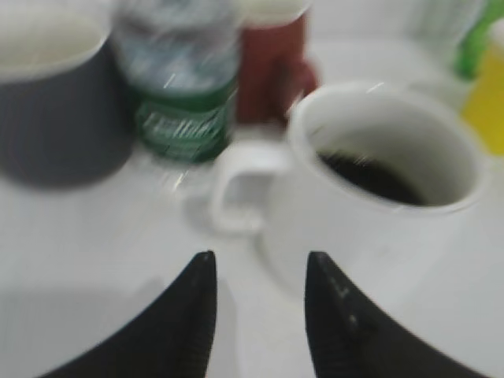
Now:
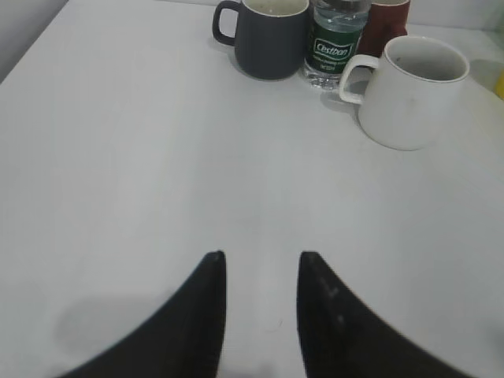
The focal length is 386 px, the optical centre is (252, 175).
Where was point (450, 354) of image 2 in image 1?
out of view
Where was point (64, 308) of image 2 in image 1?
out of view
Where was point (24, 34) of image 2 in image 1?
out of view
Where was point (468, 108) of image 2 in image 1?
hidden
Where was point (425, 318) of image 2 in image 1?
out of view
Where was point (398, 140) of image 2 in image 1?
hidden
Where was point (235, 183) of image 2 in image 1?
out of view
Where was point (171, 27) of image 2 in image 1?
out of view
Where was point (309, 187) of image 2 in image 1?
out of view
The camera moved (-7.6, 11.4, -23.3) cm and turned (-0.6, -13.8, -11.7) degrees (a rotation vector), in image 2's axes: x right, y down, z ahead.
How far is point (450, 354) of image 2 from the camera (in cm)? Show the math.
Match in image 1: out of view, so can't triangulate
Depth by eye: about 27.6 cm
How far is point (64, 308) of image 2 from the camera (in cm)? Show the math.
Match in image 1: out of view, so can't triangulate
Depth by eye: about 28.2 cm
